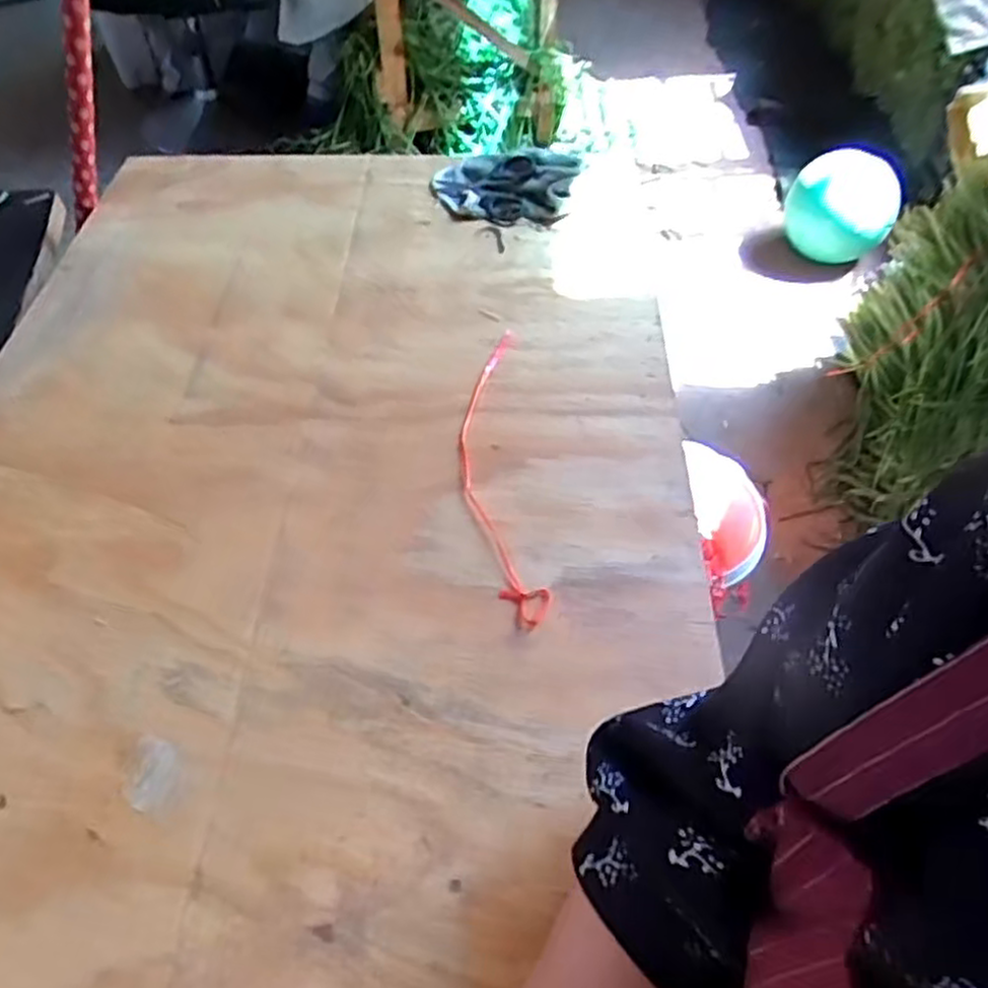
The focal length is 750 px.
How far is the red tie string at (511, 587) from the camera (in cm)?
59.4
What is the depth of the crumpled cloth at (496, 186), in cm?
81.2
